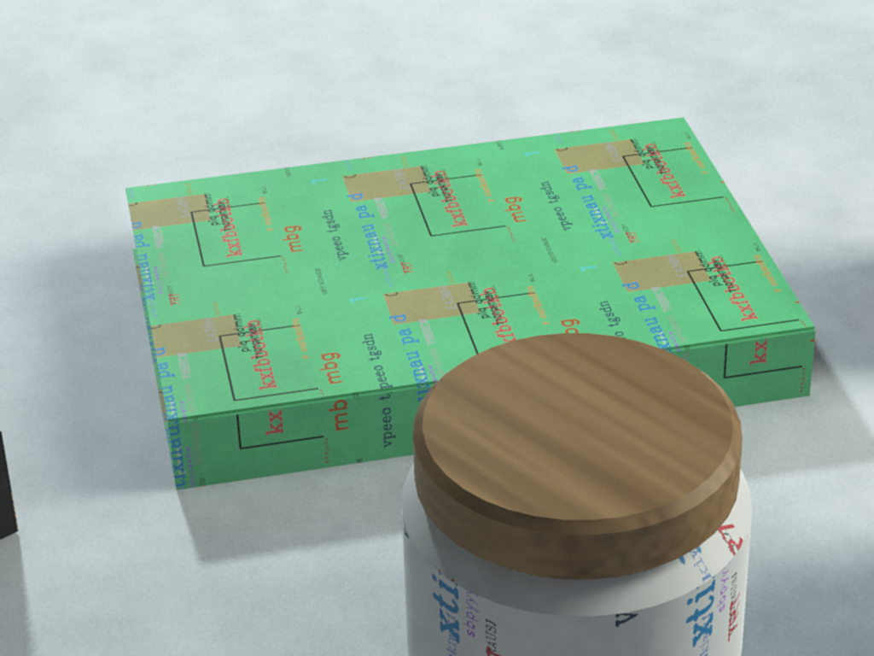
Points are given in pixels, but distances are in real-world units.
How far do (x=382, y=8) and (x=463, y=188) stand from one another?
182 mm

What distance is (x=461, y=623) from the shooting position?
0.440m

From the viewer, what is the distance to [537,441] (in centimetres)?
44.0

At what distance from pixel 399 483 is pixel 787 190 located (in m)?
0.200

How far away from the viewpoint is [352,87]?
2.664 feet

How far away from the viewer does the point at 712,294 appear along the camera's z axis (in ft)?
2.136

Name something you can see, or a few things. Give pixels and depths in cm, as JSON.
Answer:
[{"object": "jar", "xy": [575, 506], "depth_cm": 42.3}]

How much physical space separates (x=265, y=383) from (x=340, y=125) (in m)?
0.191

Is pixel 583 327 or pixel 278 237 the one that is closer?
pixel 583 327

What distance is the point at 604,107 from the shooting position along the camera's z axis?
795mm

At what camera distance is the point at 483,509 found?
0.424 meters

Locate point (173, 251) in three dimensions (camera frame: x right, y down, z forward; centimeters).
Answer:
(-8.1, -2.3, 67.7)

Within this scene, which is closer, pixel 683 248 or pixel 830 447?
pixel 830 447

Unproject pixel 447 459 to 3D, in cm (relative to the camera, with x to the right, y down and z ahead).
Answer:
(0.2, 2.6, 43.6)

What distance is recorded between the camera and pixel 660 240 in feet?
2.217

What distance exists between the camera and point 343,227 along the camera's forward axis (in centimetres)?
68.6

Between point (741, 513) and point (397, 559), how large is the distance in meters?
0.164

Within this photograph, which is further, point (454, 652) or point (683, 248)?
point (683, 248)
